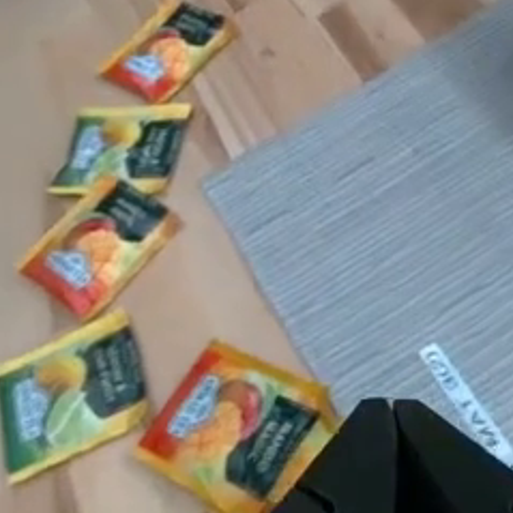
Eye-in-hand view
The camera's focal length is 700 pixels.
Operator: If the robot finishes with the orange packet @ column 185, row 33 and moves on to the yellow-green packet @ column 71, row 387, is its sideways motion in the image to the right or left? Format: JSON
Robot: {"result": "left"}
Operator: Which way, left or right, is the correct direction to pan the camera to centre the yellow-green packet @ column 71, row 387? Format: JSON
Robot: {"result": "left"}
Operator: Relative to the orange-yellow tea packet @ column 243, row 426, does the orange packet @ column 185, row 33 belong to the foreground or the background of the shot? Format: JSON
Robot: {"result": "the background"}
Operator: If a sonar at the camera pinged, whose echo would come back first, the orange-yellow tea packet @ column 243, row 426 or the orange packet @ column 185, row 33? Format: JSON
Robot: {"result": "the orange-yellow tea packet"}
